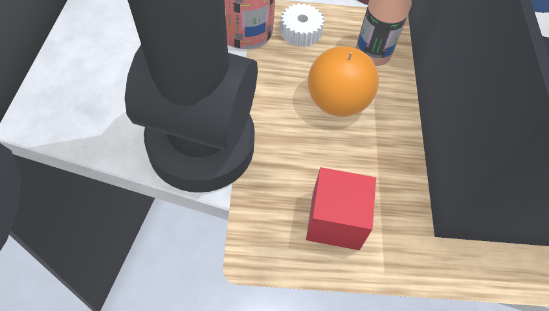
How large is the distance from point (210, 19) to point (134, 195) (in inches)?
42.75

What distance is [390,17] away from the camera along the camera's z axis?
546 millimetres

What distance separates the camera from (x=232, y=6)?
21.83 inches

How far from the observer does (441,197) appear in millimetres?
487

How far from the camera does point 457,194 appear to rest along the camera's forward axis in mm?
449

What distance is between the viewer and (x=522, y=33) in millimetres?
357

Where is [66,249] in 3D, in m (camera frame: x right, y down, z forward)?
(-0.449, 0.203, 1.036)

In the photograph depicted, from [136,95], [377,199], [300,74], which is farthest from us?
[300,74]

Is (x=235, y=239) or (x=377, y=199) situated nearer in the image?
(x=235, y=239)

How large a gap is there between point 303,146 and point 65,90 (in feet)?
0.944

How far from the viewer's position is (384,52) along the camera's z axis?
594 millimetres

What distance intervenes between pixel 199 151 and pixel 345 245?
17.3cm

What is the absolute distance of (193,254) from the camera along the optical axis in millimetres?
1436

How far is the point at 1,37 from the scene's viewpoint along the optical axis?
20.5 centimetres

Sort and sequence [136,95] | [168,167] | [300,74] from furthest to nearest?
[300,74] > [168,167] > [136,95]

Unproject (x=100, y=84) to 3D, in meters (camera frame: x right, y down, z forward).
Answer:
(-0.208, -0.085, 0.573)

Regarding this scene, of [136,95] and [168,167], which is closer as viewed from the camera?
[136,95]

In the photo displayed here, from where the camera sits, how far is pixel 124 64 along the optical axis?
0.591 meters

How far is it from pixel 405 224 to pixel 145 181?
0.913ft

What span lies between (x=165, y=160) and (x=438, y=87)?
0.302 meters

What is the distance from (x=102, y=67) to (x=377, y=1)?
335 millimetres

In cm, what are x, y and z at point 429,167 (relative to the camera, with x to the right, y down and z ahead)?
(17.1, 1.3, 53.1)

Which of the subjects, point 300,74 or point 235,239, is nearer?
point 235,239
